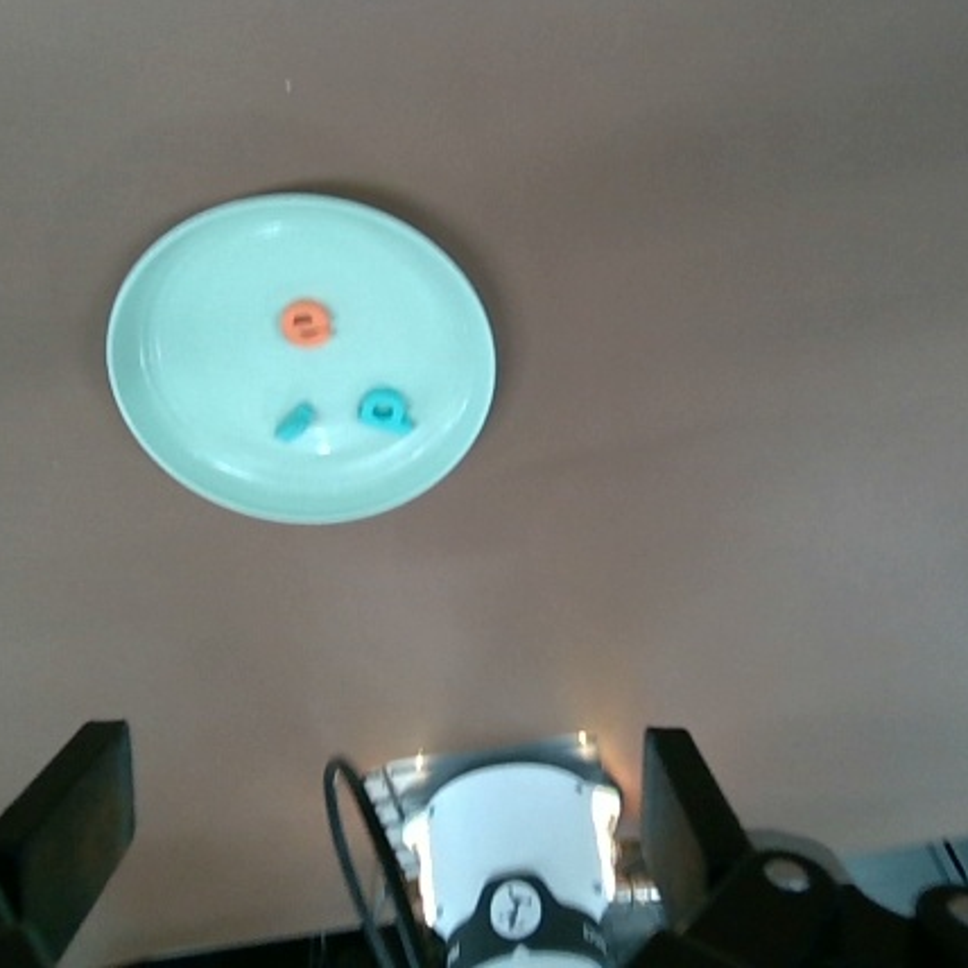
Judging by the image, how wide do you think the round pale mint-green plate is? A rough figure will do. Something like 20cm.
